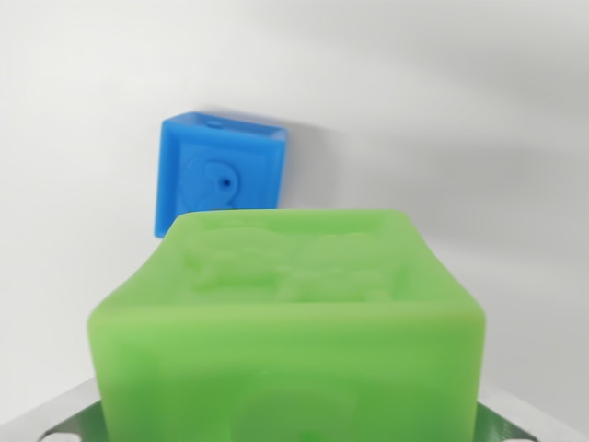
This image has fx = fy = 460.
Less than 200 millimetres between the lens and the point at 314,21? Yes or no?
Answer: No.
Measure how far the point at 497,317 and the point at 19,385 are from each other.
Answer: About 299 millimetres.
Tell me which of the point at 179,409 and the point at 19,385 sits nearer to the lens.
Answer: The point at 179,409.
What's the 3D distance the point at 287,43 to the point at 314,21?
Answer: About 17 millimetres.
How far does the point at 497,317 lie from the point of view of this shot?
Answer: About 279 millimetres.
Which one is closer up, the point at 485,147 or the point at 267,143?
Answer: The point at 267,143.
